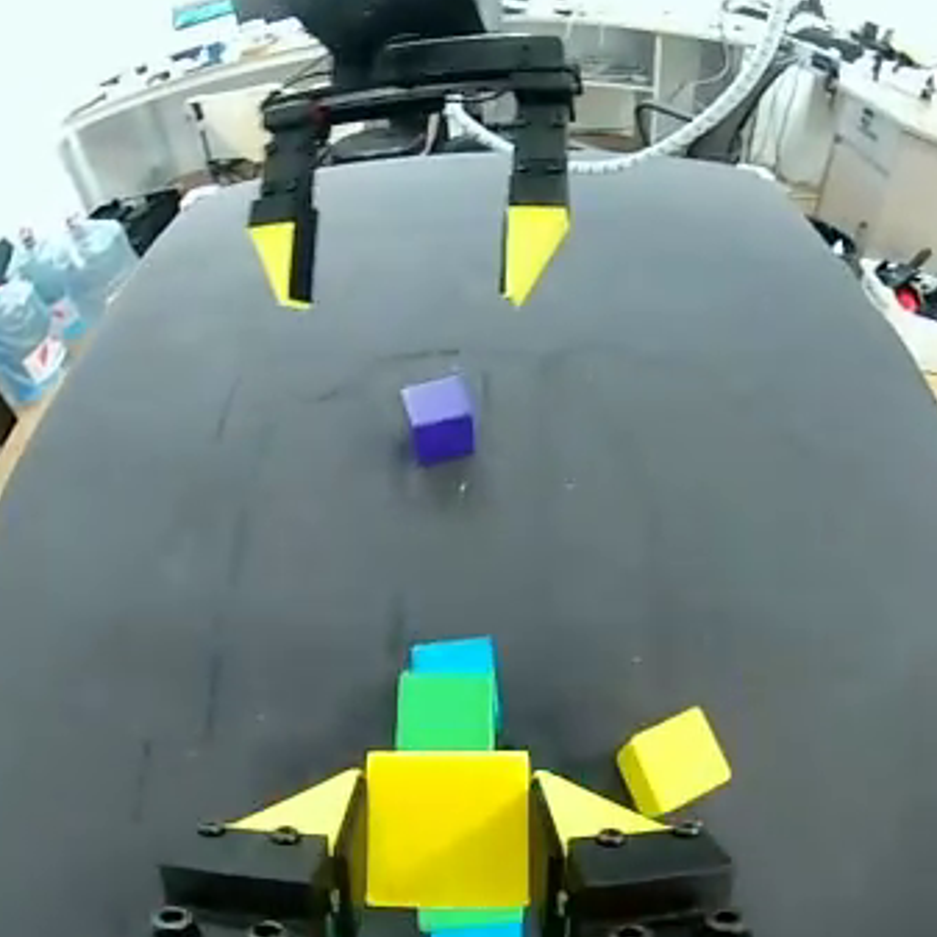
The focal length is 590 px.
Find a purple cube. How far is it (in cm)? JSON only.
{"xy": [440, 418], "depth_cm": 28.2}
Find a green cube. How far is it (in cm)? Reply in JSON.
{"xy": [440, 710], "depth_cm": 17.9}
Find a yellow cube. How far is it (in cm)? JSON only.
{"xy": [449, 821], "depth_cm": 10.2}
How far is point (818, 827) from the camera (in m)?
0.19
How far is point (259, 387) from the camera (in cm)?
35.3
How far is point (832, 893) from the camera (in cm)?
17.6
